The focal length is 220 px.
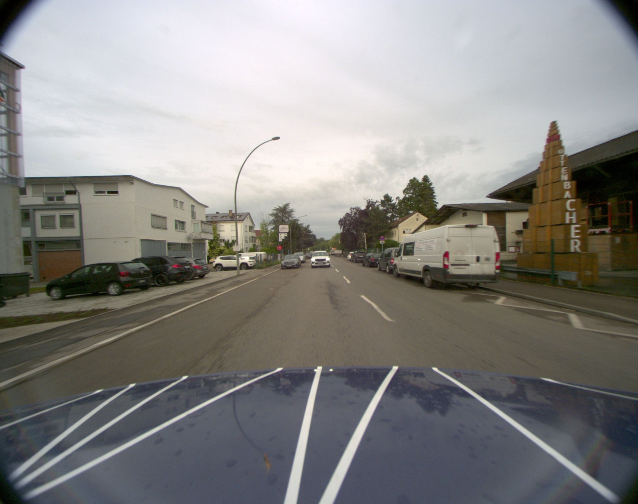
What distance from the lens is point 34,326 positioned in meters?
5.94

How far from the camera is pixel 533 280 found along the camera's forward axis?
31.1ft

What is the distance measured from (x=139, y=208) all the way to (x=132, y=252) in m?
4.44

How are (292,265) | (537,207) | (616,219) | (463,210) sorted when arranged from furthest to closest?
(463,210)
(292,265)
(616,219)
(537,207)

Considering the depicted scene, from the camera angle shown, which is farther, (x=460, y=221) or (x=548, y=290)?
(x=460, y=221)

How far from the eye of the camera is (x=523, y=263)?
991cm

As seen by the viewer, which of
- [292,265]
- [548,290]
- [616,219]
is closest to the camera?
[548,290]

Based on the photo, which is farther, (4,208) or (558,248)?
(4,208)

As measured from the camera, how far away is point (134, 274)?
10020 millimetres

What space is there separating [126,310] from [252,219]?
190 ft

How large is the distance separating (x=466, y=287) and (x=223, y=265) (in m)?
20.8

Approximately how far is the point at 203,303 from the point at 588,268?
1413cm

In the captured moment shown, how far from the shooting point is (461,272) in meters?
8.03

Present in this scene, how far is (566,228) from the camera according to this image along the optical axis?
27.4ft

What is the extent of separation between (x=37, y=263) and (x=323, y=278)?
93.9 ft

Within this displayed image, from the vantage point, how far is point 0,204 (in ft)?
37.7

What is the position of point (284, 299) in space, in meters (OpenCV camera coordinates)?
(-1.28, 1.61, 8.04)

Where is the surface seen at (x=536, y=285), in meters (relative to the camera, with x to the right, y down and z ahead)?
(8.53, 1.21, 8.83)

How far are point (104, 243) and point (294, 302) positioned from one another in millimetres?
24554

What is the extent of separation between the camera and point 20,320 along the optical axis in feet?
22.4

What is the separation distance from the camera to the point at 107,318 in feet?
20.8

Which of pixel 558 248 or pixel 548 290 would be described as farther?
pixel 558 248

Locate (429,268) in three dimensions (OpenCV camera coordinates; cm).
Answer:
(452, 56, 930)
